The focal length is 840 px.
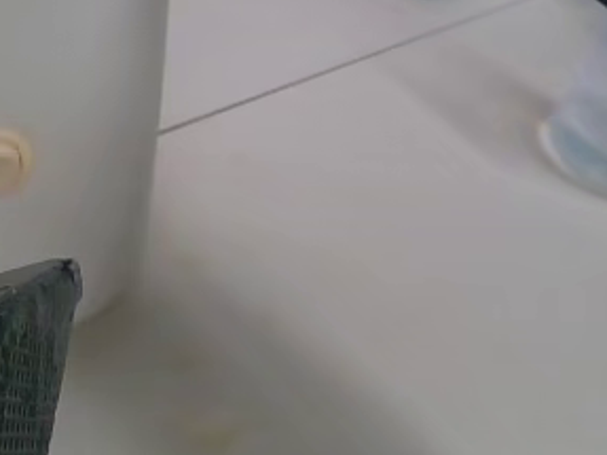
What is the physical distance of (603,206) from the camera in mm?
450

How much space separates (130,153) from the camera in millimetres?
256

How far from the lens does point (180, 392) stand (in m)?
0.275

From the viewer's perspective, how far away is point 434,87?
0.488m

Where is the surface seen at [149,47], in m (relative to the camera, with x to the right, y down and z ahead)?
(-0.045, -0.053, 0.243)

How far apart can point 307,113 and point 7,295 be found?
35.1 cm

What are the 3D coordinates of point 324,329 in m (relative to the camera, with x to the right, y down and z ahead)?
(0.008, 0.039, 0.317)

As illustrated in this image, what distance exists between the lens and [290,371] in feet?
0.974

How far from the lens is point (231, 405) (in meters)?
0.278

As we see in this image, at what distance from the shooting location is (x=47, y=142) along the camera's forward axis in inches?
8.98

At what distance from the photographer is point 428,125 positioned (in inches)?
17.82

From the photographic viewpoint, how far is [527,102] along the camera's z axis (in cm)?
51.2

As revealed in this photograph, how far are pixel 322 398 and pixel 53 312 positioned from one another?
211 mm

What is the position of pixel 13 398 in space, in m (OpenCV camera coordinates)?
(-0.027, 0.016, 0.076)

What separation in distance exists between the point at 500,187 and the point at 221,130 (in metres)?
0.149
